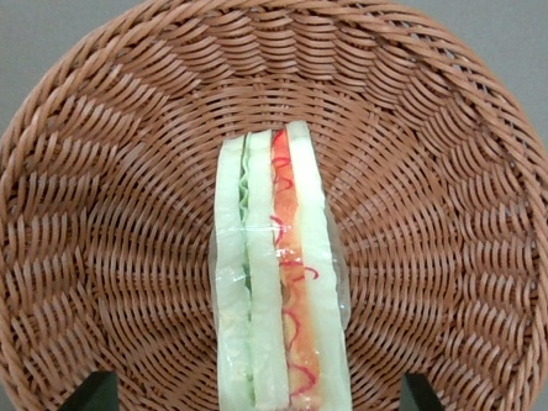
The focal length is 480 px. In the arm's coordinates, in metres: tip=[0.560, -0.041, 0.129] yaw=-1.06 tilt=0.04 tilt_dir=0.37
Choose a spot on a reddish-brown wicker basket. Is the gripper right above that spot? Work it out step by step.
Reddish-brown wicker basket: pixel (61, 233)
Going straight down, the gripper lands at: (263, 374)
Error right in the picture ≈ -0.116 m
Error up in the picture ≈ 0.036 m
Picture right, in the arm's axes = (cos(yaw), sin(yaw)) = (cos(-1.06), sin(-1.06)) = (0.489, -0.872)
Picture up, in the arm's axes = (-sin(yaw), cos(yaw)) = (0.872, 0.489)
Move = error right × picture right + error up × picture up = -0.116 × (0.489, -0.872) + 0.036 × (0.872, 0.489) = (-0.025, 0.119) m
Target = tip + move = (0.560, -0.041) + (-0.025, 0.119) = (0.535, 0.078) m
Length of the move = √((-0.025)² + 0.119²) = 0.122 m
Lined up (within 0.02 m)? 0.122 ≥ 0.02, so no
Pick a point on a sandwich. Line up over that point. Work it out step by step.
Sandwich: pixel (275, 295)
Going straight down, the gripper lands at: (263, 374)
Error right in the picture ≈ 0.005 m
Error up in the picture ≈ 0.023 m
Picture right, in the arm's axes = (cos(yaw), sin(yaw)) = (cos(-1.06), sin(-1.06)) = (0.489, -0.872)
Picture up, in the arm's axes = (-sin(yaw), cos(yaw)) = (0.872, 0.489)
Move = error right × picture right + error up × picture up = 0.005 × (0.489, -0.872) + 0.023 × (0.872, 0.489) = (0.023, 0.007) m
Target = tip + move = (0.560, -0.041) + (0.023, 0.007) = (0.583, -0.034) m
Length of the move = √(0.023² + 0.007²) = 0.024 m
Already lined up (within 0.02 m)? 0.024 ≥ 0.02, so no
